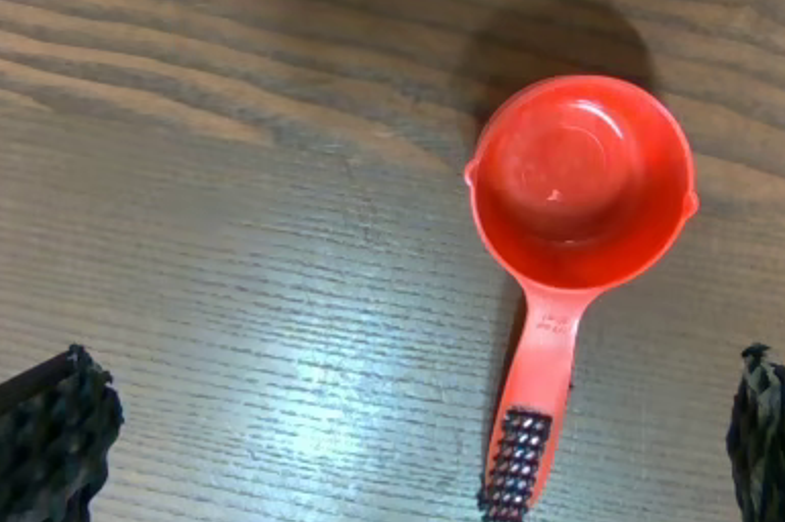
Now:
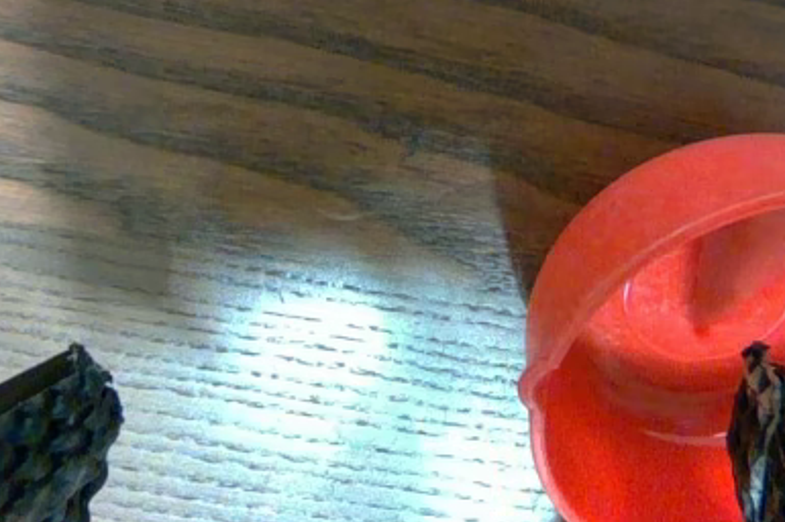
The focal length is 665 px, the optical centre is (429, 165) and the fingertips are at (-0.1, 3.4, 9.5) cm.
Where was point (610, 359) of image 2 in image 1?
[512, 200]
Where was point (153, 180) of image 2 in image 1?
[292, 116]
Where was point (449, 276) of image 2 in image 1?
[436, 166]
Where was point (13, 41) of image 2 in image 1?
[233, 49]
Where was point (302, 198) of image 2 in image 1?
[364, 125]
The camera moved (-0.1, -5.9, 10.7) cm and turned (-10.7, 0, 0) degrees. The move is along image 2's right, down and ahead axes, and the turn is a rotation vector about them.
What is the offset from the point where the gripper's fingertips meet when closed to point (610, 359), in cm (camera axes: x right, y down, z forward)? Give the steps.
Match in image 1: (512, 200)
Lens distortion: small
With the camera's turn undone = (512, 200) rotated by (10.7, 0, 0) degrees = (513, 75)
Parallax in y = 75 - 359 = -284 px
Pixels from centre = 75 - 165 = -90 px
Depth = (focal length × move down - pixels from centre × move ahead) / parallax = (665 × (-5.9) - (-90) × 10.7) / (-284) = (-3923.5 - (-963)) / (-284) = -2960.5 / (-284) = 10.4 cm
Right of the camera = (x - centre x) × depth / focal length = (610 - 429) × 10.4 / 665 = 2.8 cm
Down from the camera = (y - centre y) × depth / focal length = (359 - 165) × 10.4 / 665 = 3.0 cm
From the fingertips = (right, down, depth) - fingertips = (2.8, 3.0, 10.4) - (-0.1, 3.4, 9.5) = (2.9, -0.4, 0.9) cm
Between the fingers? maybe
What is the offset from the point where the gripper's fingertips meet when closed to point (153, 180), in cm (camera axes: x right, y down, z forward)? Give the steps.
Match in image 1: (292, 116)
Lens distortion: small
With the camera's turn undone = (292, 116) rotated by (10.7, 0, 0) degrees = (288, -12)
Parallax in y = -12 - 180 = -192 px
Pixels from centre = -12 - 165 = -177 px
Depth = (focal length × move down - pixels from centre × move ahead) / parallax = (665 × (-5.9) - (-177) × 10.7) / (-192) = (-3923.5 - (-1893.9)) / (-192) = -2029.6 / (-192) = 10.6 cm
Right of the camera = (x - centre x) × depth / focal length = (153 - 429) × 10.6 / 665 = -4.4 cm
Down from the camera = (y - centre y) × depth / focal length = (180 - 165) × 10.6 / 665 = 0.2 cm
From the fingertips = (right, down, depth) - fingertips = (-4.4, 0.2, 10.6) - (-0.1, 3.4, 9.5) = (-4.3, -3.2, 1.1) cm
Between the fingers? no
